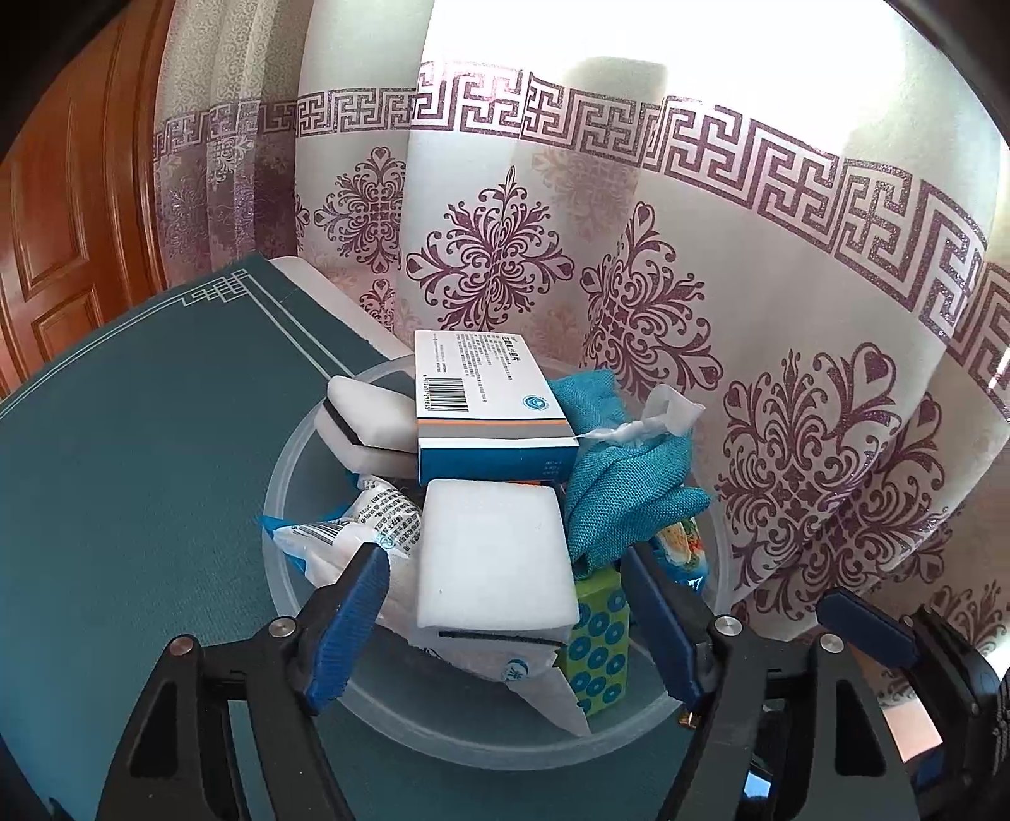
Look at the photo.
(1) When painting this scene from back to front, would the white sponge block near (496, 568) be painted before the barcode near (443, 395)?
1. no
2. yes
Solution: 1.
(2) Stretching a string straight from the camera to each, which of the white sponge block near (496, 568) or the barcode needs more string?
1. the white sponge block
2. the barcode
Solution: 2.
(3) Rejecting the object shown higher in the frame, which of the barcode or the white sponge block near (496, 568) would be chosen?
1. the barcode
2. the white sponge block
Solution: 2.
